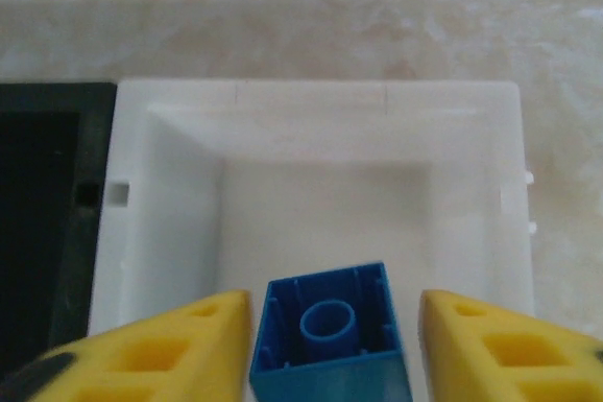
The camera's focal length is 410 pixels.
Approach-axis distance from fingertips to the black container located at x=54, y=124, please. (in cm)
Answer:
Estimated 5.7 cm.
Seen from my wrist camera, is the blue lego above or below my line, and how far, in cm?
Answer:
Target offset 1.2 cm down.
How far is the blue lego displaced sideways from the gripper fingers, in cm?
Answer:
About 0.2 cm to the left, I think.
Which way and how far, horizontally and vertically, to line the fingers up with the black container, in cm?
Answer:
I'd say 9.3 cm to the left and 2.3 cm up.
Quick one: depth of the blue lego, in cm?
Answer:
9.8 cm, roughly.
